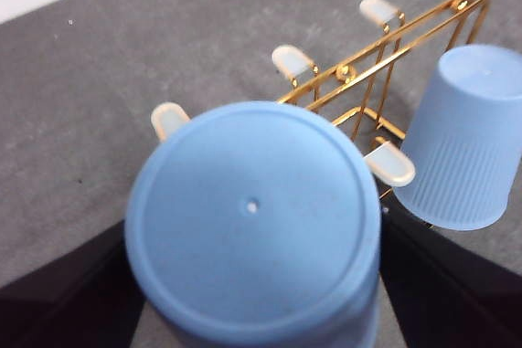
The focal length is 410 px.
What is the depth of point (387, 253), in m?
0.115
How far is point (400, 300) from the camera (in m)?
0.109
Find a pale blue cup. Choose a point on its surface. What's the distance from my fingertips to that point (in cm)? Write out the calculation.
Where the fingertips would meet: pixel (265, 212), depth ≈ 13.3 cm
Pale blue cup: pixel (464, 142), depth ≈ 25.2 cm
Ahead = object depth - fingertip depth = 25.2 - 13.3 = 11.9 cm
Right of the fingertips ≈ 12.0 cm
Down from the fingertips ≈ -1.9 cm
Straight-line distance = sqrt(ahead^2 + right^2 + down^2) = sqrt(11.9^2 + 12.0^2 + (-1.9)^2) = 17.0 cm
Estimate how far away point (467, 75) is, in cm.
24.6
